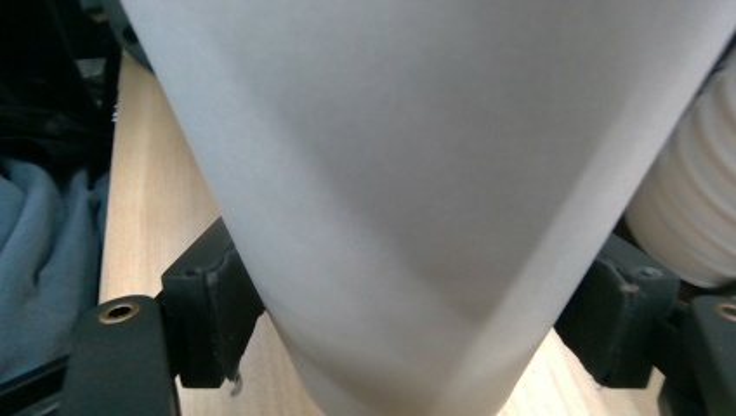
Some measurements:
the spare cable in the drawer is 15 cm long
> Using depth, how far is pixel <207, 299> from pixel <606, 221>? Use a full sentence.
Going straight from pixel <207, 299> to pixel <606, 221> covers 6.8 cm.
> Kindly provide the distance between pixel <235, 37> and pixel <176, 253>. Use a full sentence.
As the crow flies, pixel <235, 37> to pixel <176, 253> is 20.9 cm.
> Please compute the straight-line distance between the cup located at <408, 174> and pixel <535, 366>. Use a full sentence.
In the real scene, the cup located at <408, 174> and pixel <535, 366> are separated by 16.1 cm, point to point.
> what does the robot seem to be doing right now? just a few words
gripping a white cup-like object
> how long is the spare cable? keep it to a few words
15 cm long
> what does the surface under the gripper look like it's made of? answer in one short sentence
it looks like light-coloured wood.
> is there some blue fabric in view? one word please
yes
